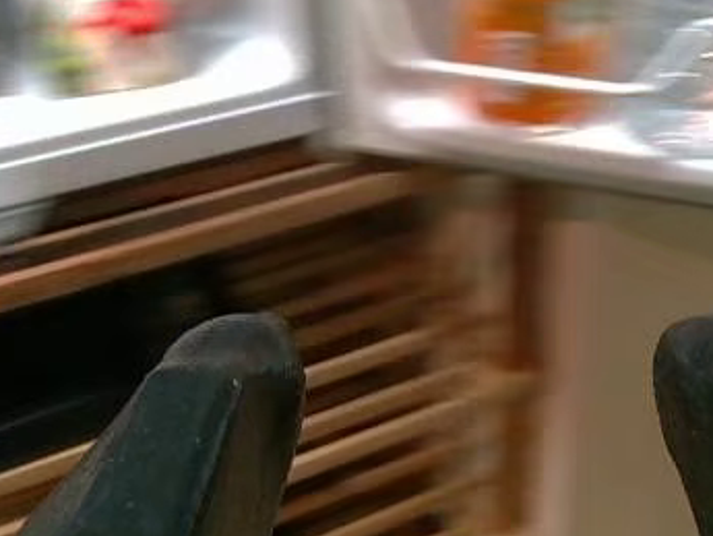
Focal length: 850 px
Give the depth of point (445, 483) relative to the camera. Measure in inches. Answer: I'd estimate 29.5 in.
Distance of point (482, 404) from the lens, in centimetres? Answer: It's roughly 65.4 cm from the lens.
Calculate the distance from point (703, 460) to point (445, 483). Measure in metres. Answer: Roughly 0.686 m.
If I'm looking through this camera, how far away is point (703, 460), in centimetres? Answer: I'd say 8.7 cm.
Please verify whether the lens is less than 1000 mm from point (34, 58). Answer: yes
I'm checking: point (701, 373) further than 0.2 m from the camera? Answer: no
